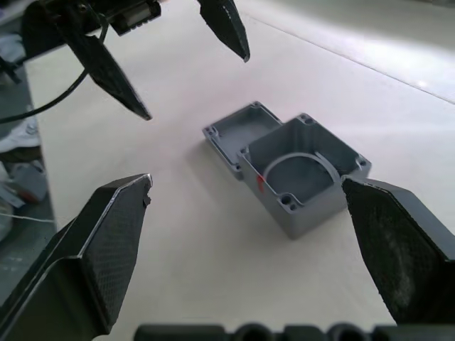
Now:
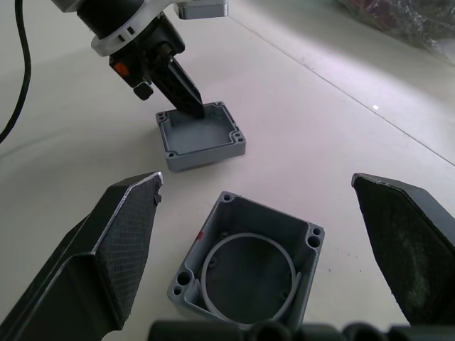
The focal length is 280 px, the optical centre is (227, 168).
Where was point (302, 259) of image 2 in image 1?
moved
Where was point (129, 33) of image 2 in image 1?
moved
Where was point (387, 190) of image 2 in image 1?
on the gripper
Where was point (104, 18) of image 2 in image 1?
moved
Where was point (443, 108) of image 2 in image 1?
out of view
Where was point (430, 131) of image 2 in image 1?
out of view
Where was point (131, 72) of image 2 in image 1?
moved
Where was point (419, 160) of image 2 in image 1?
out of view
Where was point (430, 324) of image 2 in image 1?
on the gripper
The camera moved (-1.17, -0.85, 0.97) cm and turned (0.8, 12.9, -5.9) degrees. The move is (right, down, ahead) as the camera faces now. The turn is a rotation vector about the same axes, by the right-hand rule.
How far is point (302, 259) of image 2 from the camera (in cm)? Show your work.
Same point in image 1: it moved, so can't triangulate
Depth by eye: about 16.0 cm
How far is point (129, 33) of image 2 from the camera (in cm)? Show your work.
Same point in image 1: it moved, so can't triangulate
Depth by eye: about 19.9 cm
